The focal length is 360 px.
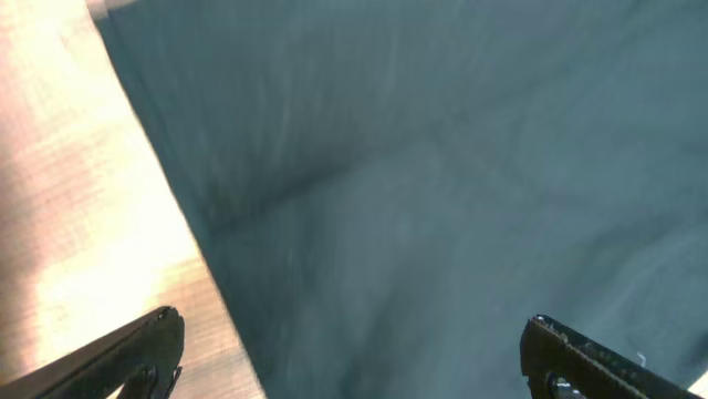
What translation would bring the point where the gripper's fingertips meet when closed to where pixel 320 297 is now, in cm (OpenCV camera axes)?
(-1.8, 1.9, 10.1)

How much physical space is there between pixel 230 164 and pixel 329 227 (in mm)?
62

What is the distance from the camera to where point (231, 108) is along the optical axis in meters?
0.192

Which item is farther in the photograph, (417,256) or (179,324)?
(417,256)

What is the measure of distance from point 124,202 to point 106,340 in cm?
13.3

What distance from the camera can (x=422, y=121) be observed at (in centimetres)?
20.8

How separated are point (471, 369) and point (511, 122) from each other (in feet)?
0.486

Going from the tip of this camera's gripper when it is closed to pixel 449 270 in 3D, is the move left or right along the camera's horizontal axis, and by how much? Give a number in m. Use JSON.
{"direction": "right", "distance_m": 0.056}

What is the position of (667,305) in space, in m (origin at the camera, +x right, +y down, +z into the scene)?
(0.201, 0.068, 0.229)

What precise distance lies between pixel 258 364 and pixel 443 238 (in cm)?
12.2

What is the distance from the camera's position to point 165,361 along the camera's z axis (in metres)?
0.087

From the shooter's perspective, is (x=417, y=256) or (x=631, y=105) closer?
(x=417, y=256)

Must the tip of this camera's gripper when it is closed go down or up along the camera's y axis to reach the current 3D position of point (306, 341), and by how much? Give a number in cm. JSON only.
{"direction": "down", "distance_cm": 4.3}

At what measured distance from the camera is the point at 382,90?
0.205m

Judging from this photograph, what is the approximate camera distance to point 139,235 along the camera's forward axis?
0.599 feet

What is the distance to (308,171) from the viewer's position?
0.646 ft

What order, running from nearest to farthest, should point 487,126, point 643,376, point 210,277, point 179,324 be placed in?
point 643,376, point 179,324, point 210,277, point 487,126

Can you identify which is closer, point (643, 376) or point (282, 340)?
point (643, 376)

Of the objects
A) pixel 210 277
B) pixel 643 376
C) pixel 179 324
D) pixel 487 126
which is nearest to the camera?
pixel 643 376

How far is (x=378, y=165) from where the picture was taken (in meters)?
0.203

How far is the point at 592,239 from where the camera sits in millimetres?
223

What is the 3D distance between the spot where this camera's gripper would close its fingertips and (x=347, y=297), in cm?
10.5

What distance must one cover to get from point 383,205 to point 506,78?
0.109m

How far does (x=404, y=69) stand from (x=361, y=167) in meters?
0.063

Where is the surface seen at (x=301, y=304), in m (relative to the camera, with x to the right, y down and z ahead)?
(-0.029, 0.056, 0.194)

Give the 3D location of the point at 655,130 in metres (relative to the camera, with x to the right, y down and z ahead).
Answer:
(0.196, -0.046, 0.232)

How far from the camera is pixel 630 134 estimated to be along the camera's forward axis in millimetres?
229
